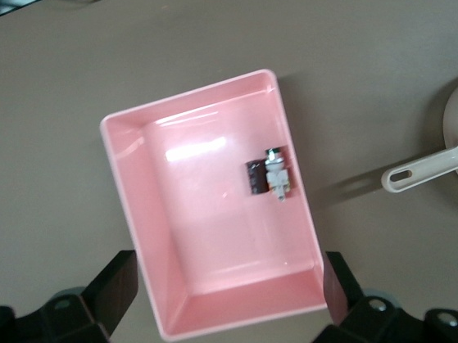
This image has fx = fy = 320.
Which way, and how far, should the hand shift sideways to be centered on the pink bin at (230, 259)?
A: right by 0.023 metres B: left by 0.023 metres
B
If the gripper moves 0.1 metres in the direction it points, is it still short of the pink bin at (230, 259), or not?
A: No B: Yes
B
